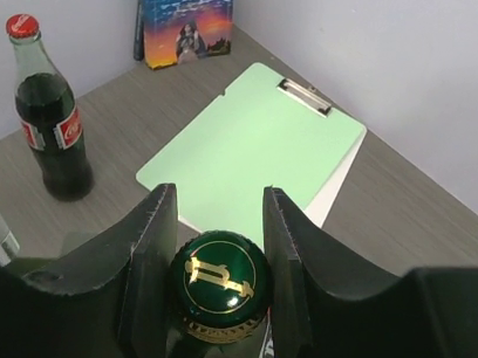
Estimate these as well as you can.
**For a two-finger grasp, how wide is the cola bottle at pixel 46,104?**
58 millimetres.

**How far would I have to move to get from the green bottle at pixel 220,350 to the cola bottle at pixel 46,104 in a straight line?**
402 millimetres.

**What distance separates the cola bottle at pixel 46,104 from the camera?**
464 millimetres.

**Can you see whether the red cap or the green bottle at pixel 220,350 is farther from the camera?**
The red cap.

